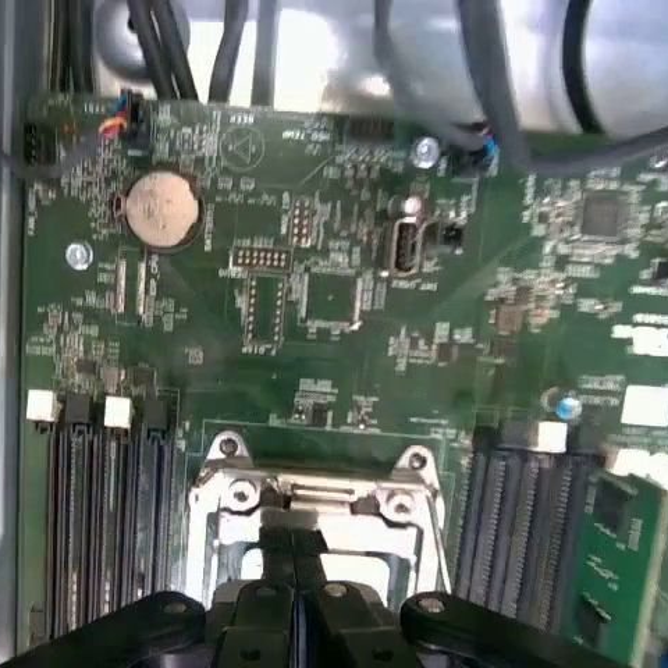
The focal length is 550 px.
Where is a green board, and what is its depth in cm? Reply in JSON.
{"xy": [277, 330], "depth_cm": 16.0}
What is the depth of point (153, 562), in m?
0.169
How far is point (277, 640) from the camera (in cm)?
9.2
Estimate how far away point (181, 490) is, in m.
0.166
